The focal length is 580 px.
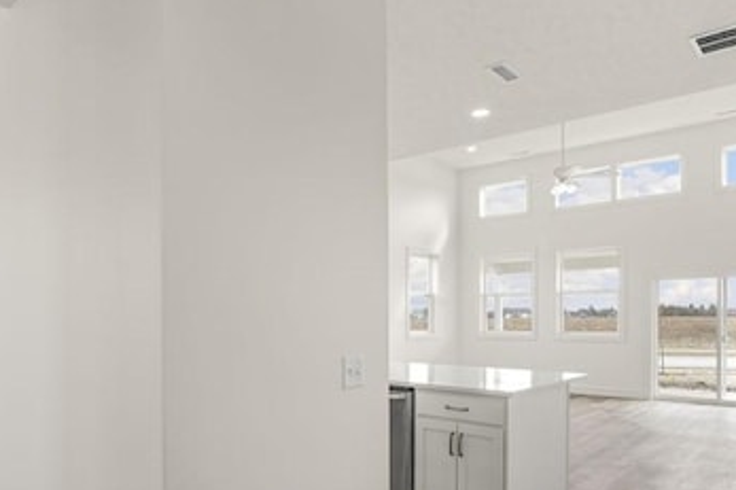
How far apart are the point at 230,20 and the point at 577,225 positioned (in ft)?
30.2

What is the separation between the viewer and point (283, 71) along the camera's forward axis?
2031 millimetres

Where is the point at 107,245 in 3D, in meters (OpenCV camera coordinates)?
(-0.84, 0.00, 1.77)

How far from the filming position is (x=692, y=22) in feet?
11.7

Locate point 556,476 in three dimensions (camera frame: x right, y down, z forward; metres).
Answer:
(1.21, 1.51, 3.74)

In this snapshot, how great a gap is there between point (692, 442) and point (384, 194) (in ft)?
17.5

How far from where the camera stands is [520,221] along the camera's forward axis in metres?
10.8

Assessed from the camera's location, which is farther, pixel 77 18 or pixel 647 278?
pixel 647 278

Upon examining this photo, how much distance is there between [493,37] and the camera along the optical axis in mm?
3604

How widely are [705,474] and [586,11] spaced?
3.78 metres

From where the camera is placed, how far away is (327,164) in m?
2.16

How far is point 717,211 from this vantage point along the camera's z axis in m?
9.09

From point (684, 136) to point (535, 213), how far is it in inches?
92.0

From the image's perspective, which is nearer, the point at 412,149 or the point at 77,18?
the point at 77,18

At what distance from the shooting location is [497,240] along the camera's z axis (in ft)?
36.1

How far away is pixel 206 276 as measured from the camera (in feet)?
5.47

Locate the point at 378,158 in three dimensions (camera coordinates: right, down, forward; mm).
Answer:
(27, -333, 2403)

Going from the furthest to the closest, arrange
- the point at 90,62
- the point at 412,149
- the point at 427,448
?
the point at 412,149, the point at 427,448, the point at 90,62

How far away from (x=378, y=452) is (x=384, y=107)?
1.40 meters

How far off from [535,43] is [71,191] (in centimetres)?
282

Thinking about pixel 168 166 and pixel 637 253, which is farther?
pixel 637 253

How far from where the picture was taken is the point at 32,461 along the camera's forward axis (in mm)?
2024

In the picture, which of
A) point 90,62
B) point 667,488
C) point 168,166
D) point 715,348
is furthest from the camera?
point 715,348
